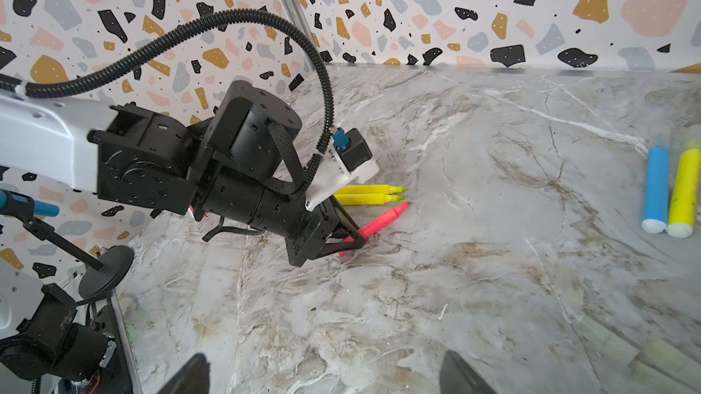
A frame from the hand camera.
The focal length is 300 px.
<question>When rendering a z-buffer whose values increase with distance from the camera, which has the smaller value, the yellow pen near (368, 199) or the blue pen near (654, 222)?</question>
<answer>the blue pen</answer>
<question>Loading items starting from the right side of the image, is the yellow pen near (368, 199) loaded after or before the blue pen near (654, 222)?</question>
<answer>after</answer>
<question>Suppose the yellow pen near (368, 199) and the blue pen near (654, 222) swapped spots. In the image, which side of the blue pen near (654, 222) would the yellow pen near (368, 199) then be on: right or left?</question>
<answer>right</answer>
